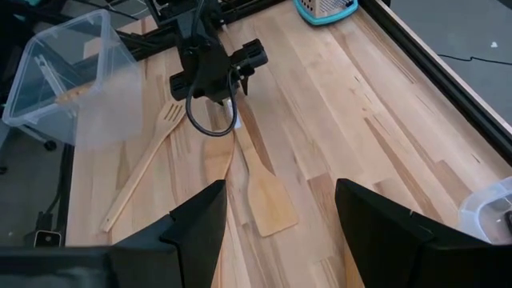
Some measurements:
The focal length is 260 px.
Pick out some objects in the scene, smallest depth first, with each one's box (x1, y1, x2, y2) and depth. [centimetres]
- wooden spatula: [235, 118, 298, 237]; 41.4 cm
- wooden spatula: [203, 133, 234, 288]; 48.9 cm
- clear plastic container: [2, 10, 142, 149]; 64.5 cm

